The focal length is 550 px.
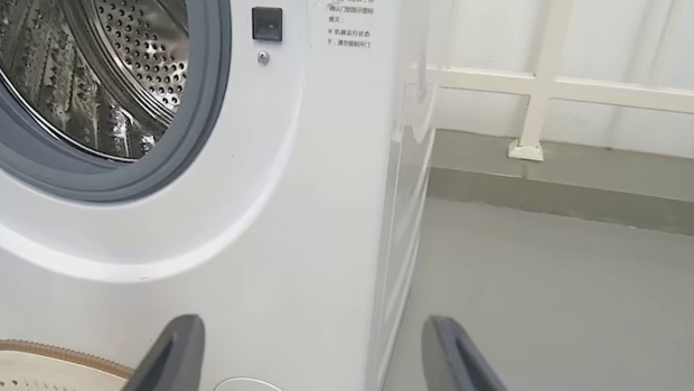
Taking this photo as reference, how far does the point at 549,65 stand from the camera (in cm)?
112.4

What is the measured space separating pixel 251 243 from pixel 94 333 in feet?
0.776

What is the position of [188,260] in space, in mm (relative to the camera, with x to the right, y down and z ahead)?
(-142, 57, 480)

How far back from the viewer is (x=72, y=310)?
540 millimetres

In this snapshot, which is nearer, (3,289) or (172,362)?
(172,362)

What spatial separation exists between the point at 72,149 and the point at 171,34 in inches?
10.98

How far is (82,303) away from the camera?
53.1 centimetres

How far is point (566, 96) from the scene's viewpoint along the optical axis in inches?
45.01

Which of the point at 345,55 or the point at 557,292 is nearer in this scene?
the point at 345,55

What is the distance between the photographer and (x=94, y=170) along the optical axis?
495 millimetres

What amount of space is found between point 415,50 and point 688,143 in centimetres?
111.0

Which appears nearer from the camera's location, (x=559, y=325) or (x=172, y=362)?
(x=172, y=362)

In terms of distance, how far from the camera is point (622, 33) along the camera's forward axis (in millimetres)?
1143

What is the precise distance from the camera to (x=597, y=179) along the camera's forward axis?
1175 mm

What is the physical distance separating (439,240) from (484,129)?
0.369 metres

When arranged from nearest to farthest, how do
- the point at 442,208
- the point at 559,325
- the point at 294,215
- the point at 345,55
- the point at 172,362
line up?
the point at 172,362 → the point at 345,55 → the point at 294,215 → the point at 559,325 → the point at 442,208

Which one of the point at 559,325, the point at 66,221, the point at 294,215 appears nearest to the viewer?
the point at 294,215

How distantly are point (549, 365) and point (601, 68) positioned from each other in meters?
0.677

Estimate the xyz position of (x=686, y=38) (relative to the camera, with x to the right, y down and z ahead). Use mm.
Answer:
(638, -295, 1125)

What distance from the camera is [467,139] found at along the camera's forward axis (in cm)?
130.5

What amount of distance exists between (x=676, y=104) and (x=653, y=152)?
0.217 metres

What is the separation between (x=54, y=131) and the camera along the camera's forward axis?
54.7cm

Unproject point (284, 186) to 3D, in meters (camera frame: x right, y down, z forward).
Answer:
(-0.048, -0.007, 0.416)
